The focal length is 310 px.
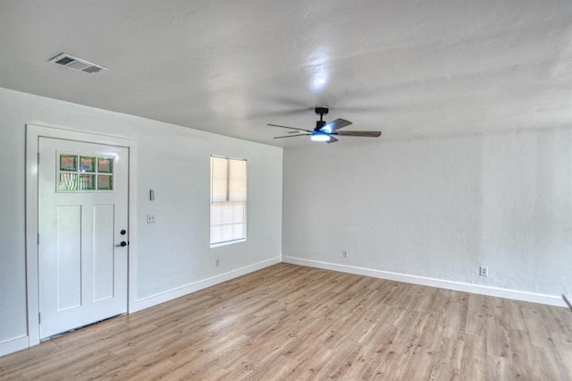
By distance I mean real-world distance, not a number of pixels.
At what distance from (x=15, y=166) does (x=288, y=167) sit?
458 centimetres

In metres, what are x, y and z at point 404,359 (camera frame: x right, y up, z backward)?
(1.13, -1.61, -2.97)

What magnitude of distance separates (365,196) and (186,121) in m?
3.44

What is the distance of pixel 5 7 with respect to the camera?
1.54 meters

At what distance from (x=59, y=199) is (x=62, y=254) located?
592mm

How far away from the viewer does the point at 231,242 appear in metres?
5.55

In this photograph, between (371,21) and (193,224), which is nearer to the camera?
(371,21)

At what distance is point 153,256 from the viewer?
4.25 meters

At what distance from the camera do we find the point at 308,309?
4.19 m

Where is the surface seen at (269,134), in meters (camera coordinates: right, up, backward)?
(-0.27, 0.92, -5.11)

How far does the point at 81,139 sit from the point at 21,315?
6.15 feet

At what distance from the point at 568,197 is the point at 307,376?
14.3 feet

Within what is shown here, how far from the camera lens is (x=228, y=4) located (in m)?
1.53

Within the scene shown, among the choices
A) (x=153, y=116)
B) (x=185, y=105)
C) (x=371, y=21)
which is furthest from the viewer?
(x=153, y=116)

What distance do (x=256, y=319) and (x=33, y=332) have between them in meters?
2.30

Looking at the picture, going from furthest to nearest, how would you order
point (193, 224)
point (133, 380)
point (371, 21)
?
point (193, 224), point (133, 380), point (371, 21)

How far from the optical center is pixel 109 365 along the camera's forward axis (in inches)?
111

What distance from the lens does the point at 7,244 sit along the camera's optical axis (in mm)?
2975

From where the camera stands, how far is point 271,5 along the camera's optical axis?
5.01 feet

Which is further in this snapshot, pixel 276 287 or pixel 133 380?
pixel 276 287

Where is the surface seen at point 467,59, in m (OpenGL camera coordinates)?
(1.25, 0.90, -2.14)

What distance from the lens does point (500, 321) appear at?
3840 millimetres

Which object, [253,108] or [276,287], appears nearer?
[253,108]
